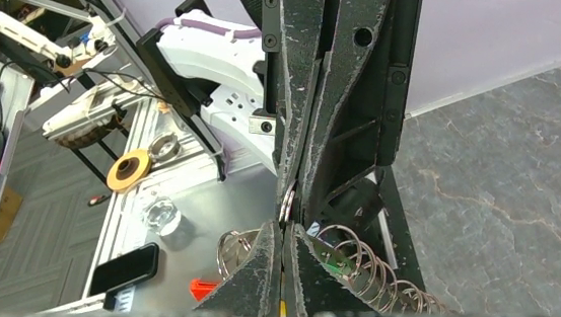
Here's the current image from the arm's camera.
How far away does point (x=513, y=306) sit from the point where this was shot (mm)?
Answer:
Point (x=513, y=306) sits about 511 mm away.
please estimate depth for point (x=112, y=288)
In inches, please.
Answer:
Looks like 31.3 in.
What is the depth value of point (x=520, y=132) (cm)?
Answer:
Around 67.1 cm.
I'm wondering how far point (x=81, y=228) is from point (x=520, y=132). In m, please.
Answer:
About 2.317 m, straight-line.
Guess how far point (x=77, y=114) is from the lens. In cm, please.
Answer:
About 133.3 cm.
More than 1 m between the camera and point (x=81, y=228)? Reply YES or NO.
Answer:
YES
